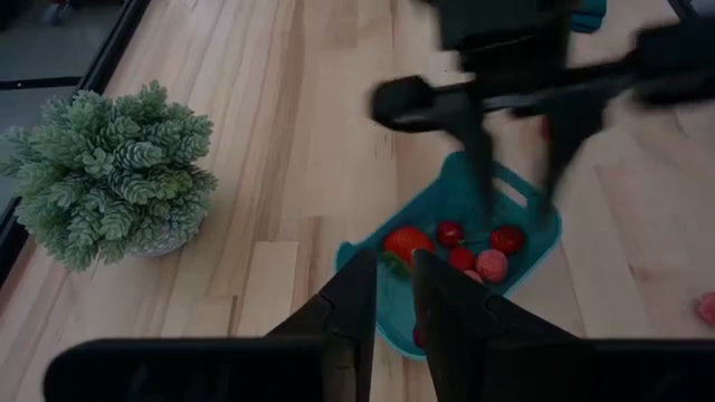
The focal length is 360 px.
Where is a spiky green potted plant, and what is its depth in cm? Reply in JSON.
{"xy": [115, 191], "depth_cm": 25.0}
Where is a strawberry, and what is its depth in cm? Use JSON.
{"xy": [413, 239], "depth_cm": 28.4}
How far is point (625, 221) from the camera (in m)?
0.309
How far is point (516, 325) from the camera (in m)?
0.062
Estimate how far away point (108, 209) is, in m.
0.248
